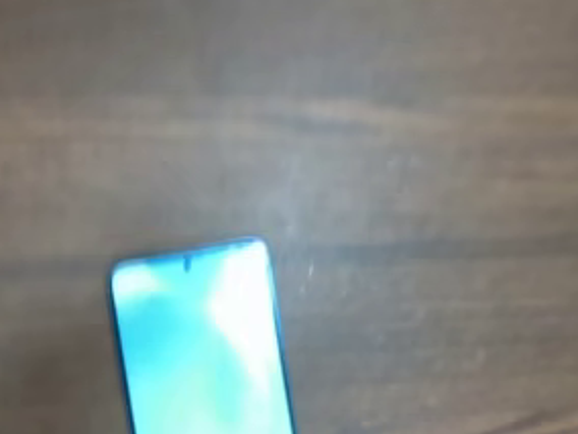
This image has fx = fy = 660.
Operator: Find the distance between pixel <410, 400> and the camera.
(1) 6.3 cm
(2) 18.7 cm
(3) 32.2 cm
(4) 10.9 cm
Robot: 3
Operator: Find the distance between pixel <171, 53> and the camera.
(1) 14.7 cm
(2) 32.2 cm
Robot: 2
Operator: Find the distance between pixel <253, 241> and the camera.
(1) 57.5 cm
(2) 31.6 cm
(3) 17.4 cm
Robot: 2
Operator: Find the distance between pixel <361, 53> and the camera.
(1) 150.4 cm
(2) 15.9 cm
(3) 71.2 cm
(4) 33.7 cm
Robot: 4
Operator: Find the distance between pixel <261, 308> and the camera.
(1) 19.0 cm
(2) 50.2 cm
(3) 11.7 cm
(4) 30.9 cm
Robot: 4
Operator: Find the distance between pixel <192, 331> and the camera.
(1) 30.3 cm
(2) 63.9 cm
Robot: 1
